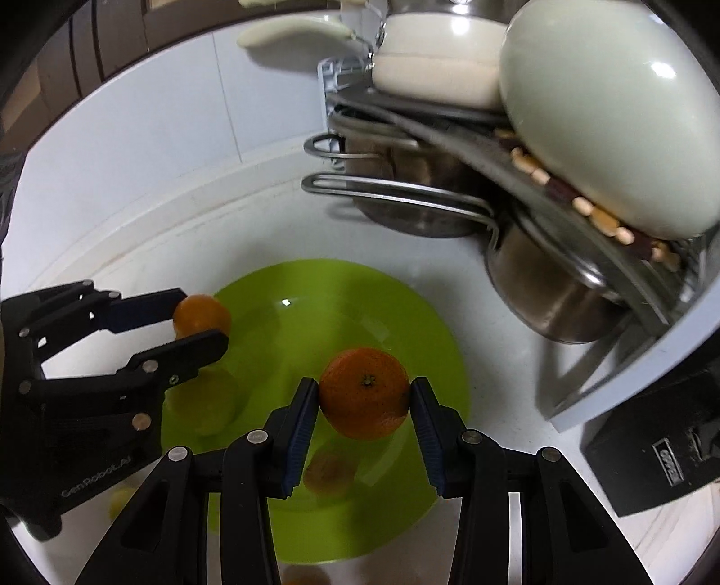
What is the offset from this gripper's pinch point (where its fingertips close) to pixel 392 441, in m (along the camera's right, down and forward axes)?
(0.016, 0.044, 0.026)

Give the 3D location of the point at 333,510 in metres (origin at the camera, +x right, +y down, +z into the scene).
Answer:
(-0.017, 0.115, 0.128)

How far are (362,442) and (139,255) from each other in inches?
14.78

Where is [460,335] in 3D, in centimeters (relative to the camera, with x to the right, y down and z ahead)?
(7.5, 2.0, 20.8)

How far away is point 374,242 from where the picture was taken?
10.75 inches

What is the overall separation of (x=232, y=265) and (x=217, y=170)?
0.533ft

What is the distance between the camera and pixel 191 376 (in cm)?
11.0

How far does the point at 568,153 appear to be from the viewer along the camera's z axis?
3.27 inches

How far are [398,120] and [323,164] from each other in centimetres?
21.7

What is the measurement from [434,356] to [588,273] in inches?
4.66

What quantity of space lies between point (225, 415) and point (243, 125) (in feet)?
1.117

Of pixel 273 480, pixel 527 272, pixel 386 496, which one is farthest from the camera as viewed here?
pixel 527 272

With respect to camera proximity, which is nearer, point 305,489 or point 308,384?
point 308,384

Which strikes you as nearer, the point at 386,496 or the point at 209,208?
the point at 386,496

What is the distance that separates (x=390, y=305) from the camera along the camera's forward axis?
8.11 inches

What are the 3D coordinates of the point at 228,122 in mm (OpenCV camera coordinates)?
(-173, -241, 266)

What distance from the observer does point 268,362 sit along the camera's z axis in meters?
0.194

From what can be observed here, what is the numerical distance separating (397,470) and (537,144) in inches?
7.56

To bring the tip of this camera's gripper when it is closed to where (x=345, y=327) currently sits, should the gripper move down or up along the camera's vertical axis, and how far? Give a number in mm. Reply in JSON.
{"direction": "up", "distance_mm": 23}

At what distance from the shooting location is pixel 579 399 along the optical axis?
0.115 m

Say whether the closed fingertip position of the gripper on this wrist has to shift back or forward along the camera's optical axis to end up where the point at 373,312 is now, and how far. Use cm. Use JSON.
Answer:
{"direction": "forward", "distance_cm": 7.9}

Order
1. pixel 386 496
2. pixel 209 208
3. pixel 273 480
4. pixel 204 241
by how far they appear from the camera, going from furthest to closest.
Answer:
pixel 209 208, pixel 204 241, pixel 386 496, pixel 273 480

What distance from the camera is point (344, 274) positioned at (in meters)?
0.223

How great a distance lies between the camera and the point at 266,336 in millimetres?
206

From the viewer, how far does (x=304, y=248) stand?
0.893 ft

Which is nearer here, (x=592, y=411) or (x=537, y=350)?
(x=592, y=411)

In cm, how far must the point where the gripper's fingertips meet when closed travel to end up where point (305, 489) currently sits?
8.2
